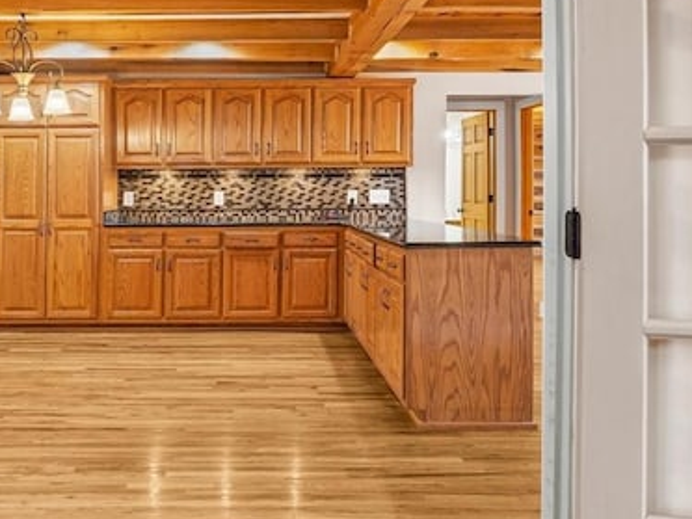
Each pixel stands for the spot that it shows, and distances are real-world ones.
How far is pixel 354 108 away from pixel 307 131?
499 millimetres

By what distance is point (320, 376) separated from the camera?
4.90 meters

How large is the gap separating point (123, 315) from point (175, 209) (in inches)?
51.5

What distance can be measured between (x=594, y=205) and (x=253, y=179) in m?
5.90

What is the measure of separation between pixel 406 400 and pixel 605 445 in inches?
103

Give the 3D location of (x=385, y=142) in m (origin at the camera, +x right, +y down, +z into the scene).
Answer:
(0.37, -1.12, 6.87)

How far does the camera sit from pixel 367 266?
521 centimetres

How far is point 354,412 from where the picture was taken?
410cm

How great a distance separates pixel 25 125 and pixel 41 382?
2.71 metres

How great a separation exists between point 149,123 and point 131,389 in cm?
301

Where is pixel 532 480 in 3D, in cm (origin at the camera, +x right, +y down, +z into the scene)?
(78, 94, 323)

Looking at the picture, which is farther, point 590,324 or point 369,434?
point 369,434

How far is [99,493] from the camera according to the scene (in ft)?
9.32

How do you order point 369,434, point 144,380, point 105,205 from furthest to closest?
point 105,205
point 144,380
point 369,434

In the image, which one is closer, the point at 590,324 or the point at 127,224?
the point at 590,324

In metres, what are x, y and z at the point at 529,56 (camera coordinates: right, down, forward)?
(1.67, -1.88, 6.81)

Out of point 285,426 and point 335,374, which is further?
point 335,374

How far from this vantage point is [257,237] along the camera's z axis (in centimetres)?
637

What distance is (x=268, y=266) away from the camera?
21.0 ft

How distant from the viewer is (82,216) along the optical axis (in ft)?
20.1

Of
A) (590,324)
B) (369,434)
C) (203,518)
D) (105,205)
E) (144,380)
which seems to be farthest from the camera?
(105,205)

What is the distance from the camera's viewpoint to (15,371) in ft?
15.7

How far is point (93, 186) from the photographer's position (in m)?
6.12
